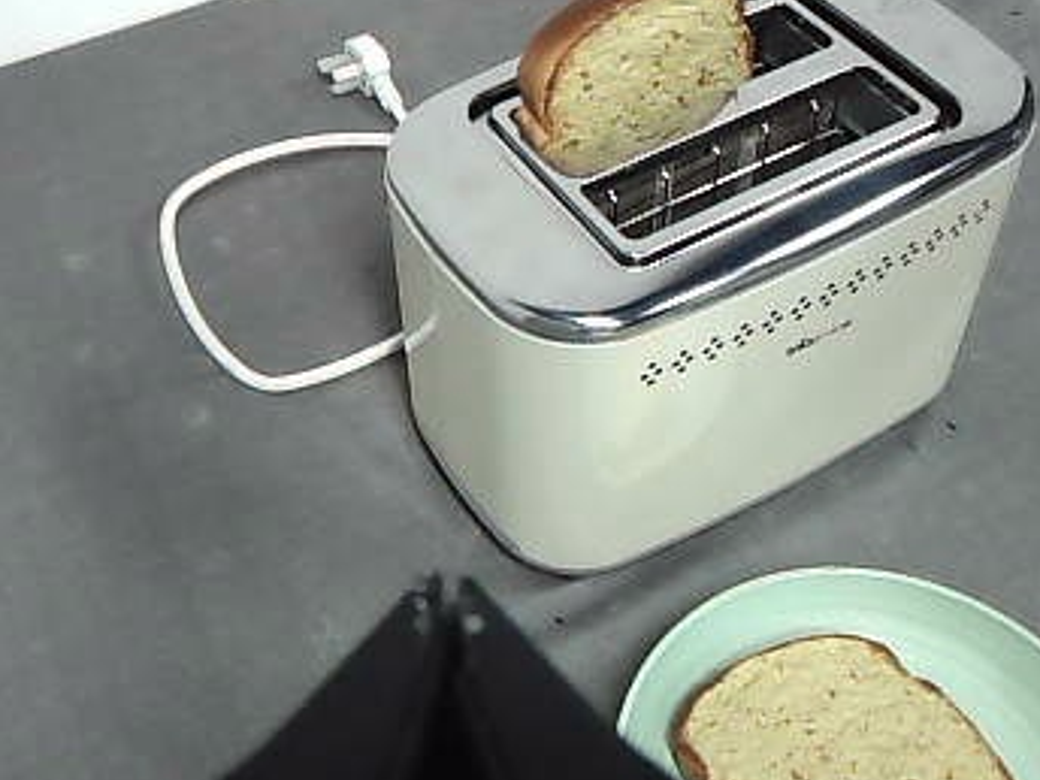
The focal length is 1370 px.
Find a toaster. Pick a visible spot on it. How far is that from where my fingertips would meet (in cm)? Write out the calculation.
Where the fingertips would meet: pixel (456, 675), depth ≈ 12.3 cm
Toaster: pixel (648, 343), depth ≈ 48.5 cm
Forward = object depth - fingertip depth = 48.5 - 12.3 = 36.2 cm
Right of the fingertips ≈ 7.1 cm
Down from the fingertips ≈ -3.1 cm
Distance = √(forward² + right² + down²) = √(36.2² + 7.1² + (-3.1)²) = 37.0 cm
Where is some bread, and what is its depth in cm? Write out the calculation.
Pixel: (648, 55)
Opposite edges: (516, 122), (741, 10)
Size in the image = √((741 - 516)² + (122 - 10)²) = 251 px
Physical size ≈ 10.0 cm
Depth = focal length · physical size / size in the image = 1370 · 10.0 / 251 = 54.6 cm
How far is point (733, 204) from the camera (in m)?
0.500
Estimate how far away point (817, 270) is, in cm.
50.2
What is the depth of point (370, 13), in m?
0.899
